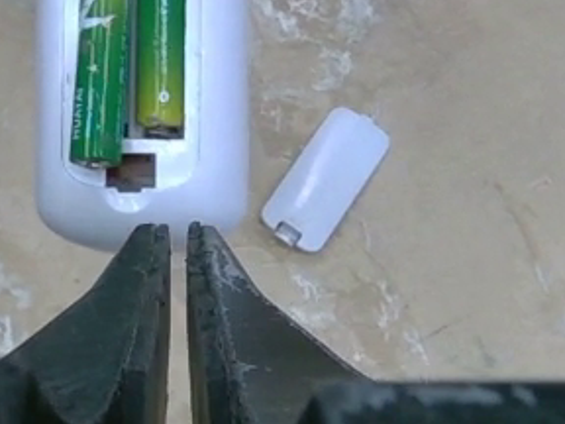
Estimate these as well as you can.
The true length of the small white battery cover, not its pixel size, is 6.2 centimeters.
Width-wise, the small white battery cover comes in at 2.8 centimeters.
